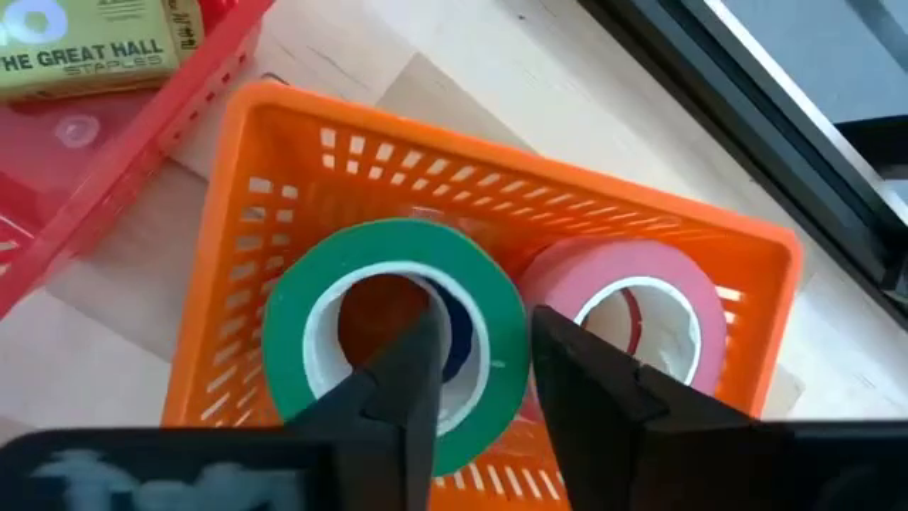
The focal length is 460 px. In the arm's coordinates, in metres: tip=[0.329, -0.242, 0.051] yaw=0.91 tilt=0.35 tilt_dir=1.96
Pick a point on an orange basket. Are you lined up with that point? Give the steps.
Orange basket: pixel (468, 156)
Going straight down, the gripper lands at: (497, 334)
Offset right in the picture ≈ -0.007 m
Offset up in the picture ≈ 0.041 m
Picture right, in the arm's axes = (cos(yaw), sin(yaw)) = (cos(0.91), sin(0.91)) = (0.614, 0.790)
Picture up, in the arm's axes = (-sin(yaw), cos(yaw)) = (-0.790, 0.614)
Move = offset right * picture right + offset up * picture up = -0.007 * (0.614, 0.790) + 0.041 * (-0.790, 0.614) = (-0.037, 0.020) m
New position = tip + move = (0.329, -0.242) + (-0.037, 0.020) = (0.292, -0.222) m
Distance to move = sqrt((-0.037)^2 + 0.020^2) = 0.042 m
Lined up (within 0.02 m)? 0.042 >= 0.02, so no
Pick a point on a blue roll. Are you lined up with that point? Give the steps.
Blue roll: pixel (457, 338)
Going straight down, the gripper lands at: (497, 334)
Offset right in the picture ≈ -0.009 m
Offset up in the picture ≈ -0.002 m
Picture right, in the arm's axes = (cos(yaw), sin(yaw)) = (cos(0.91), sin(0.91)) = (0.614, 0.790)
Picture up, in the arm's axes = (-sin(yaw), cos(yaw)) = (-0.790, 0.614)
Move = offset right * picture right + offset up * picture up = -0.009 * (0.614, 0.790) + (-0.002) * (-0.790, 0.614) = (-0.004, -0.008) m
New position = tip + move = (0.329, -0.242) + (-0.004, -0.008) = (0.325, -0.250) m
Distance to move = sqrt((-0.004)^2 + (-0.008)^2) = 0.009 m
Lined up (within 0.02 m)? 0.009 < 0.02, so yes
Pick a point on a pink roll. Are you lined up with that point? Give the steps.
Pink roll: pixel (646, 297)
Going straight down, the gripper lands at: (497, 334)
Offset right in the picture ≈ 0.049 m
Offset up in the picture ≈ 0.005 m
Picture right, in the arm's axes = (cos(yaw), sin(yaw)) = (cos(0.91), sin(0.91)) = (0.614, 0.790)
Picture up, in the arm's axes = (-sin(yaw), cos(yaw)) = (-0.790, 0.614)
Move = offset right * picture right + offset up * picture up = 0.049 * (0.614, 0.790) + 0.005 * (-0.790, 0.614) = (0.026, 0.042) m
New position = tip + move = (0.329, -0.242) + (0.026, 0.042) = (0.355, -0.200) m
Distance to move = sqrt(0.026^2 + 0.042^2) = 0.049 m
Lined up (within 0.02 m)? 0.049 >= 0.02, so no
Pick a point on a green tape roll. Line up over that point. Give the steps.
Green tape roll: pixel (307, 327)
Going straight down, the gripper lands at: (497, 334)
Offset right in the picture ≈ -0.043 m
Offset up in the picture ≈ 0.003 m
Picture right, in the arm's axes = (cos(yaw), sin(yaw)) = (cos(0.91), sin(0.91)) = (0.614, 0.790)
Picture up, in the arm's axes = (-sin(yaw), cos(yaw)) = (-0.790, 0.614)
Move = offset right * picture right + offset up * picture up = -0.043 * (0.614, 0.790) + 0.003 * (-0.790, 0.614) = (-0.029, -0.032) m
New position = tip + move = (0.329, -0.242) + (-0.029, -0.032) = (0.300, -0.274) m
Distance to move = sqrt((-0.029)^2 + (-0.032)^2) = 0.043 m
Lined up to begin with (within 0.02 m)? 0.043 >= 0.02, so no
